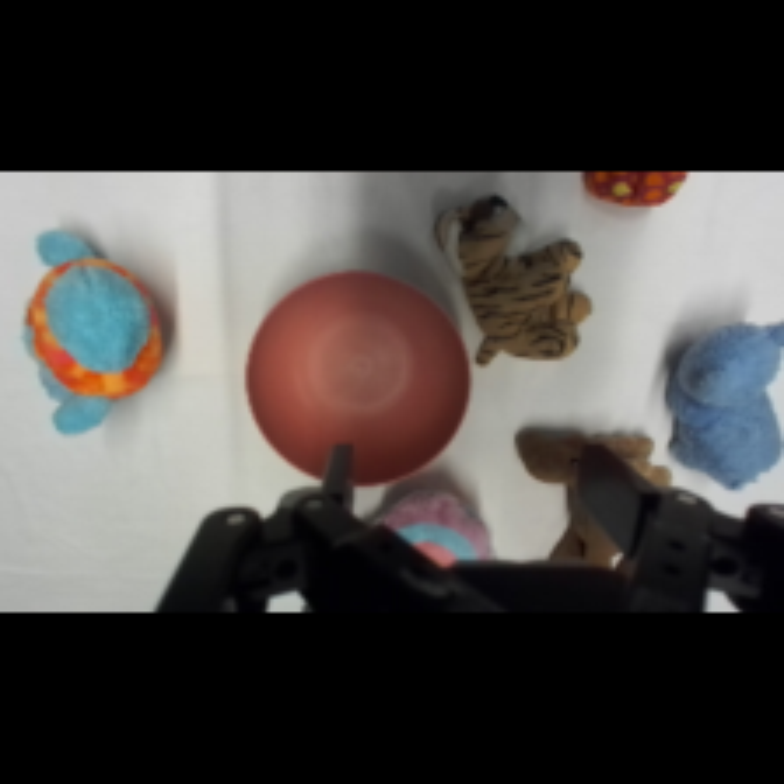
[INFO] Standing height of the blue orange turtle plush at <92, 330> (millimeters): 94
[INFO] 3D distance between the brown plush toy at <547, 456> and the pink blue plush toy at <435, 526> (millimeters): 121
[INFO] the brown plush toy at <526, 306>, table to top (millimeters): 82
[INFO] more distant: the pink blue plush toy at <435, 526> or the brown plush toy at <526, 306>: pink blue plush toy
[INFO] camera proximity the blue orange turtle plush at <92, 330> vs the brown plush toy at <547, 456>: blue orange turtle plush
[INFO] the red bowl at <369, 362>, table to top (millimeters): 53
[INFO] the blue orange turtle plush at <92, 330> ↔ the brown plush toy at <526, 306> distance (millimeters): 303
